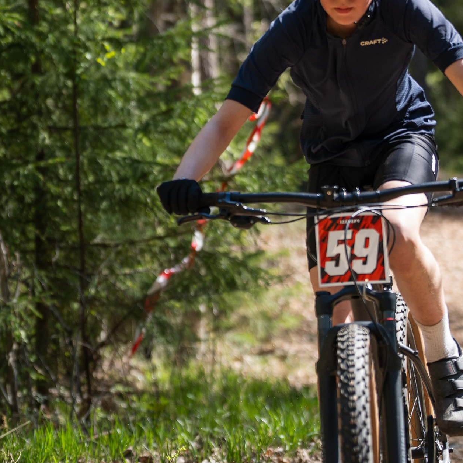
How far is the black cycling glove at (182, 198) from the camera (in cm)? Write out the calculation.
Endpoints: (157, 195), (202, 195)
Actual size ≈ 9.1 cm
Size in pixels = 202 - 157 = 45 px
Focal length ≈ 3340 px
Distance from the camera = focal length × actual size / size in pixels = 3340 × 9.1 / 45 = 675.4 cm
